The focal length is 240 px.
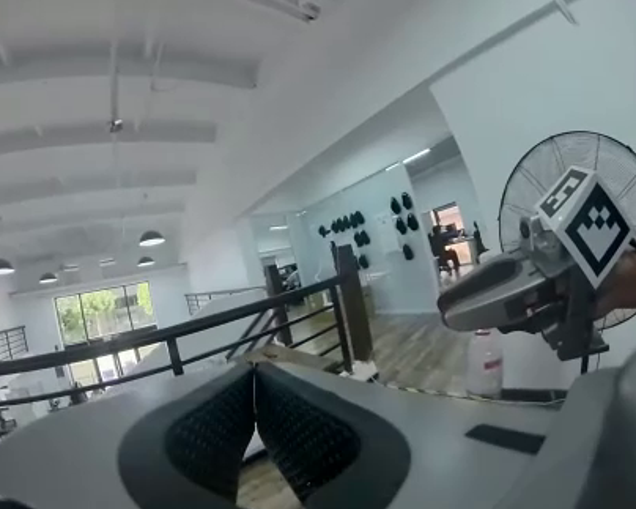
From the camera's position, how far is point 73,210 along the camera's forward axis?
138.03 inches

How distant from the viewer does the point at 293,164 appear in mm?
2547

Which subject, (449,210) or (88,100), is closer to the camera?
(88,100)

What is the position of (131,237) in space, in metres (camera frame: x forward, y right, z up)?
(5.274, -5.141, 0.476)

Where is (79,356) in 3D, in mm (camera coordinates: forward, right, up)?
(777, -1187, -568)

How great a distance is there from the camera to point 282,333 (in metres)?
3.352

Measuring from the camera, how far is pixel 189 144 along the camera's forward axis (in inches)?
141.56

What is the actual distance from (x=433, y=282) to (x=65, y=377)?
32.772ft

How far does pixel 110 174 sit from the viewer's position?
132.15 inches

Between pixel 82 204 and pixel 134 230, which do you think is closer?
pixel 82 204

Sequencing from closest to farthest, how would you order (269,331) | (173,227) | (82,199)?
(269,331)
(82,199)
(173,227)

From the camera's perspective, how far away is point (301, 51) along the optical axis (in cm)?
203.5

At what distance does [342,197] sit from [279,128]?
2.257 metres

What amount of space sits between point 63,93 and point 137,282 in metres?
5.262

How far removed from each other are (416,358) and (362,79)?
2.625 m

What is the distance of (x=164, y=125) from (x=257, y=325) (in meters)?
3.428

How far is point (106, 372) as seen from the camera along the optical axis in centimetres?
543.1

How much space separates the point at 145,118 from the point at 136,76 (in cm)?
105.6

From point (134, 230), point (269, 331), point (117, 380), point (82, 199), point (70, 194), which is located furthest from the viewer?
point (134, 230)

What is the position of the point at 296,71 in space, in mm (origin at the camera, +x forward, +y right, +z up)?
(2160, -122, 1930)

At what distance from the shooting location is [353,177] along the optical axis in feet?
13.065

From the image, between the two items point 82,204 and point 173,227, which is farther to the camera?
point 173,227

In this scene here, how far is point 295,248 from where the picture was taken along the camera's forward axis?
5138 mm
